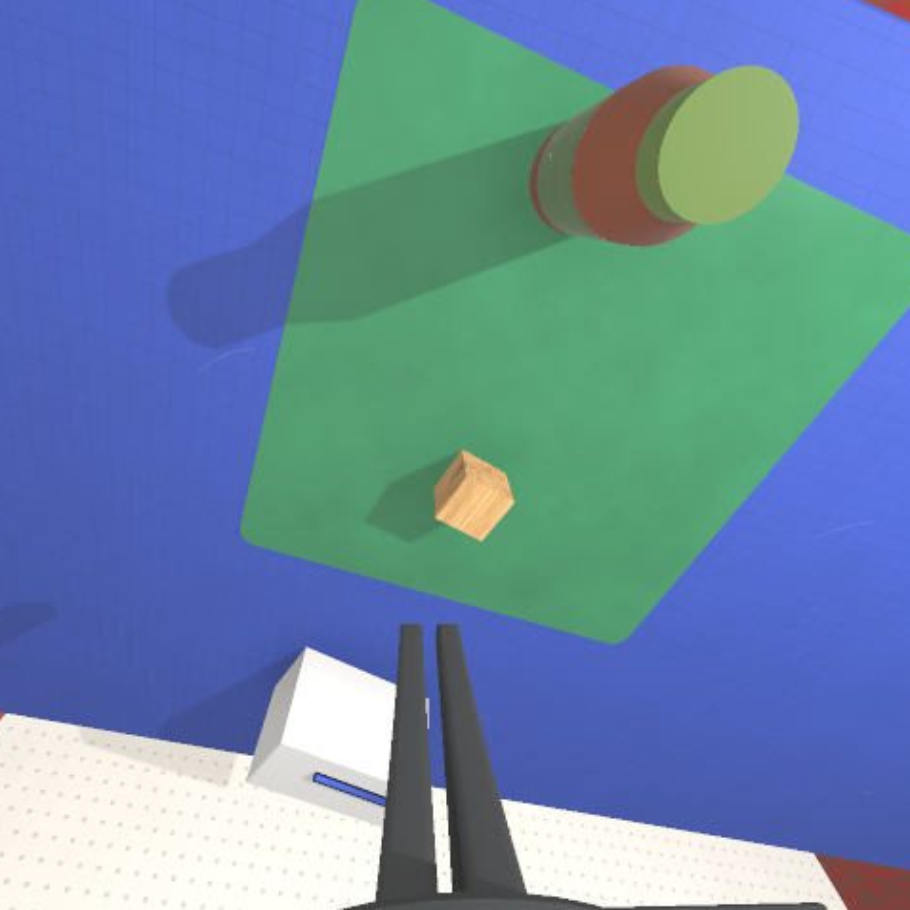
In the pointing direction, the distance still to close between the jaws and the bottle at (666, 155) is 0.024 m.
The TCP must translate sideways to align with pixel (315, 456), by 0.059 m to the left.
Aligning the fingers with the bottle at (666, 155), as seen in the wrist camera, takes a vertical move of 0.124 m up.
